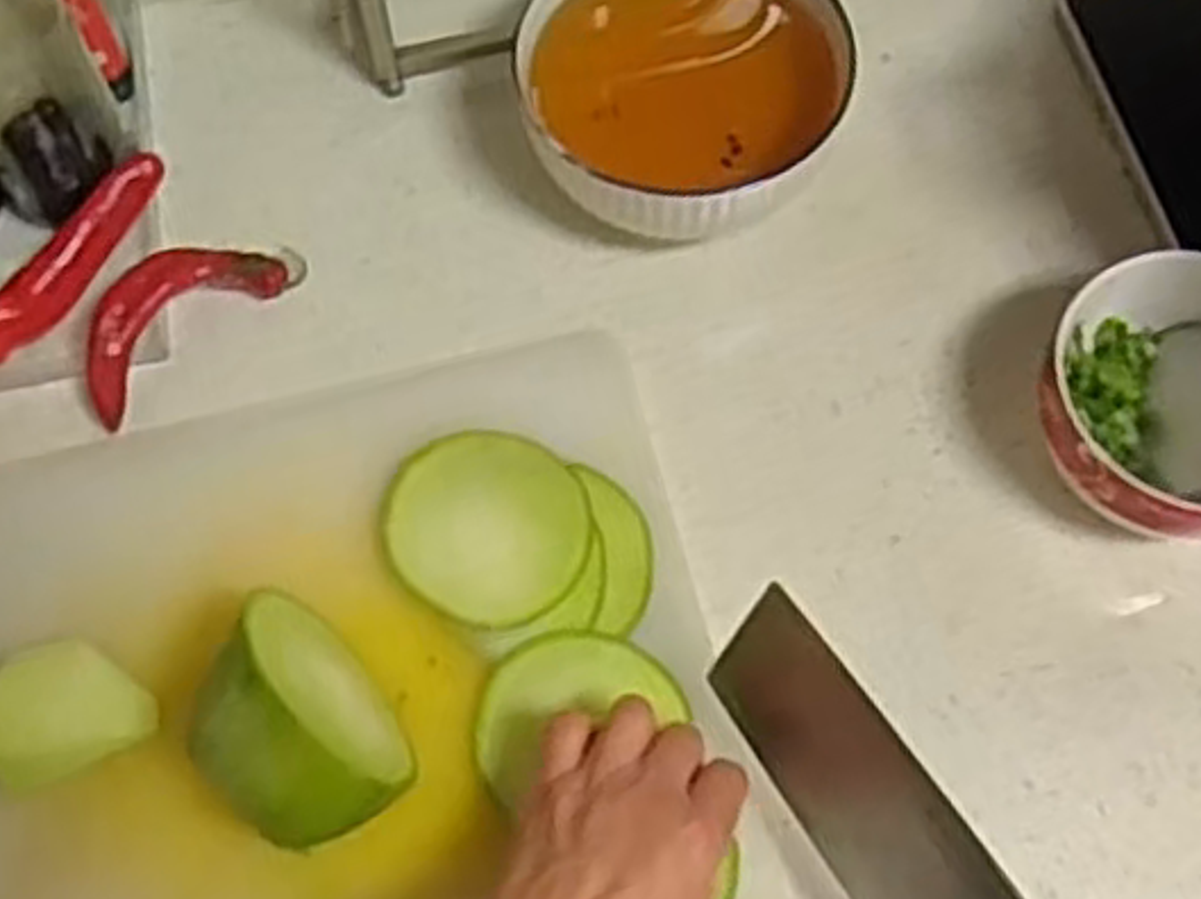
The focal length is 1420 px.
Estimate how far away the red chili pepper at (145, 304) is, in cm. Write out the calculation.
Opposite edges: (96, 421), (298, 255)
Actual size ~ 12.3 cm
Apparent size = sqrt((298 - 96)**2 + (421 - 255)**2) = 261 px
Depth = focal length * actual size / apparent size = 1420 * 12.3 / 261 = 66.9 cm
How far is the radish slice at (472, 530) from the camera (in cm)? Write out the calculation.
Opposite edges: (380, 528), (590, 528)
Actual size ~ 9.0 cm
Apparent size = 590 - 380 = 210 px
Depth = focal length * actual size / apparent size = 1420 * 9.0 / 210 = 60.9 cm
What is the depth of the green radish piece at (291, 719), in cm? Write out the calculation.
Opposite edges: (244, 600), (401, 796)
Actual size ~ 9.6 cm
Apparent size = sqrt((401 - 244)**2 + (796 - 600)**2) = 251 px
Depth = focal length * actual size / apparent size = 1420 * 9.6 / 251 = 54.3 cm
